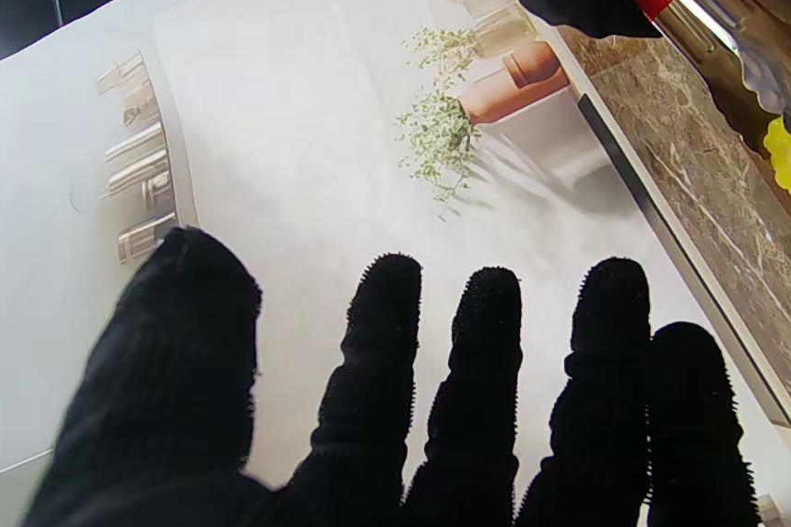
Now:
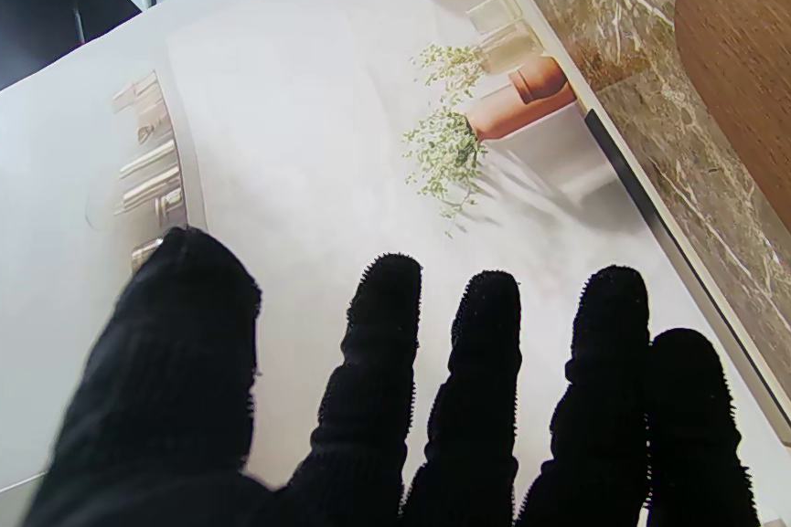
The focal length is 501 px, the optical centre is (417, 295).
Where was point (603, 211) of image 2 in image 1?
[596, 194]
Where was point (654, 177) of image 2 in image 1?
[647, 161]
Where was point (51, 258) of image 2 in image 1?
[35, 243]
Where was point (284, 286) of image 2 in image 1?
[276, 272]
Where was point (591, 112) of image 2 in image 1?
[584, 97]
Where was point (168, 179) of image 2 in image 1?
[155, 162]
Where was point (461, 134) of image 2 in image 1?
[454, 118]
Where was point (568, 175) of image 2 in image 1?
[561, 159]
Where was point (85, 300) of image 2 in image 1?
[71, 286]
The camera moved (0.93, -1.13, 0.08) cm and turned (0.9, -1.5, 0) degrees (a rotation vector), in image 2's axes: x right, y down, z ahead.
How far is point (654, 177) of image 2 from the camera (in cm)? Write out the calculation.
In image 1: (647, 161)
Lens distortion: small
Without the rotation = (647, 161) rotated by (-0.9, 1.5, 0) degrees = (662, 168)
Shift in y = 168 - 177 = -9 px, too small to triangulate
Depth by eye ≈ 51.6 cm
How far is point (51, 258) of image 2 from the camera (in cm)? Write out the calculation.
In image 1: (35, 243)
Lens distortion: small
Without the rotation = (35, 243) rotated by (-0.9, 1.5, 0) degrees = (56, 252)
Shift in y = 252 - 258 = -6 px, too small to triangulate
Depth by eye ≈ 96.2 cm
